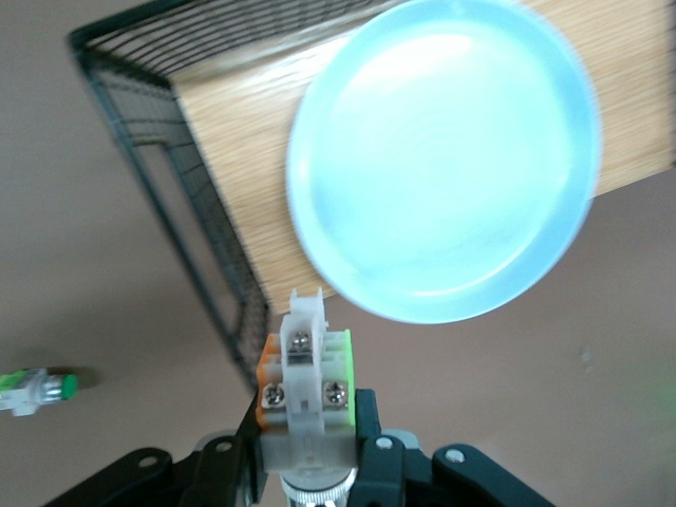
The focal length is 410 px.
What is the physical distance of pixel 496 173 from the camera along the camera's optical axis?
258 mm

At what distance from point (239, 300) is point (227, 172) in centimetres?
7.4

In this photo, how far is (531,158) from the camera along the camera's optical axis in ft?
0.846

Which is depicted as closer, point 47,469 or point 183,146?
point 183,146

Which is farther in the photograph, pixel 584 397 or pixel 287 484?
pixel 584 397

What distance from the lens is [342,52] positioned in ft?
0.690

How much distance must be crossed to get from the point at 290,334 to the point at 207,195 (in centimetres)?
14.0

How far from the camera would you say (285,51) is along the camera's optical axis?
22.2 centimetres

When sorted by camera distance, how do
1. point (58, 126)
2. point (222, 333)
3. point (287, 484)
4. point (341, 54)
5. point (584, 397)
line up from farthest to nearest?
1. point (584, 397)
2. point (58, 126)
3. point (341, 54)
4. point (222, 333)
5. point (287, 484)

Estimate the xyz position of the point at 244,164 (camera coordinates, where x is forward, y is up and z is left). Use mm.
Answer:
(236, 54, 56)

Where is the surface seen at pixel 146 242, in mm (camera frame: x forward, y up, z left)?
(397, 15, 190)

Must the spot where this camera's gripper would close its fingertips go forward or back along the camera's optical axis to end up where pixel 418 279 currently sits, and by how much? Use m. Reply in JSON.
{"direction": "forward", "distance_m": 0.107}

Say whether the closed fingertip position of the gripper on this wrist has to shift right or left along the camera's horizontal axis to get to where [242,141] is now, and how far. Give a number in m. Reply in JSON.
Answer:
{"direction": "left", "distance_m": 0.046}

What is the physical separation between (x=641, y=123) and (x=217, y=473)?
318 millimetres

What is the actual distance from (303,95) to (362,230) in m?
0.086

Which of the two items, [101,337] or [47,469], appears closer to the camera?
[101,337]

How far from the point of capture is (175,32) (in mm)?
166

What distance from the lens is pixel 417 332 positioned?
18.70 inches

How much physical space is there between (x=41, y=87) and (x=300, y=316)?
362 mm

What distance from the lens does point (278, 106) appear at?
0.230 meters

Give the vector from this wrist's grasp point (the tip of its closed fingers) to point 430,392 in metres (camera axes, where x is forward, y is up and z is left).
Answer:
(0.341, -0.104, -0.120)

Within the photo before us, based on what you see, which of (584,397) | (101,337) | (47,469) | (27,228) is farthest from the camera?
(584,397)

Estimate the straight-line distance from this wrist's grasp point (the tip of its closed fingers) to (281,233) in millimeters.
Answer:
120

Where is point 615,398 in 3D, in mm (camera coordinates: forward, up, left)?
(564, -196, -381)

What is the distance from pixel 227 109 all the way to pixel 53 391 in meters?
0.357

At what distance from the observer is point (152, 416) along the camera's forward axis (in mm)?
460

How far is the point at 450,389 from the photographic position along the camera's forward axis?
1.673 ft
